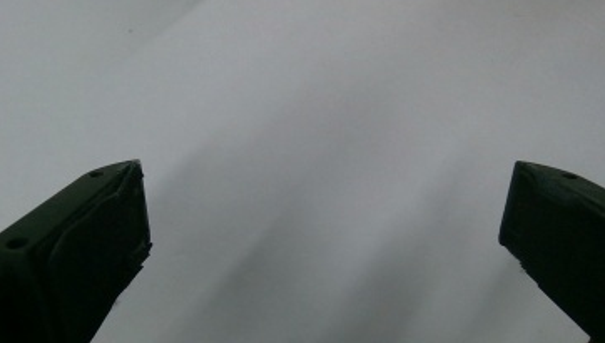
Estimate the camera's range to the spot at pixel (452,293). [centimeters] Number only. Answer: 12.1
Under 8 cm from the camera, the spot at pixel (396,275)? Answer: no
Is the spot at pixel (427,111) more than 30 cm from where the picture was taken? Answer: no
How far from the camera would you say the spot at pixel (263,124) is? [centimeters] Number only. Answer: 14.6
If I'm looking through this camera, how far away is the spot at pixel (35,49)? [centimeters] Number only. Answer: 16.3
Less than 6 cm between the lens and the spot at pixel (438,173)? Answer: no
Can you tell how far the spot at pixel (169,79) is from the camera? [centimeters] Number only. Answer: 15.5
